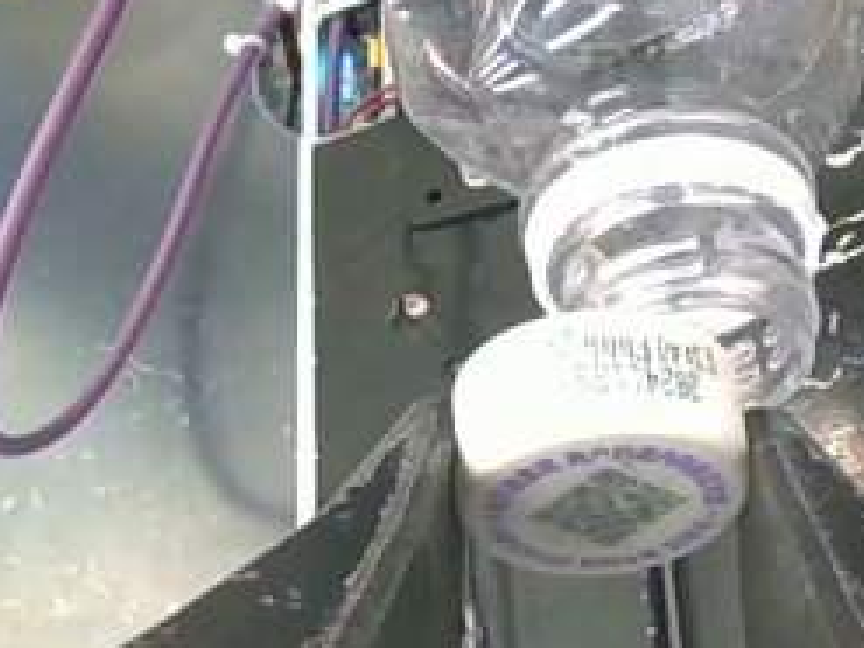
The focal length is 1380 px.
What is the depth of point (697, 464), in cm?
12.9
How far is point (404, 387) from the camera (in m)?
0.485
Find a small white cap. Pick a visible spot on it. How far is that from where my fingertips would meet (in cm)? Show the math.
Where the fingertips would meet: at (606, 428), depth ≈ 14.9 cm
Small white cap: at (603, 457), depth ≈ 12.5 cm
Ahead = object depth - fingertip depth = 12.5 - 14.9 = -2.4 cm
Right of the fingertips ≈ 0.0 cm
Down from the fingertips ≈ 0.0 cm
Total distance = √(ahead² + right² + down²) = √((-2.4)² + 0.0² + 0.0²) = 2.4 cm
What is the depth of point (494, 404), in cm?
12.7
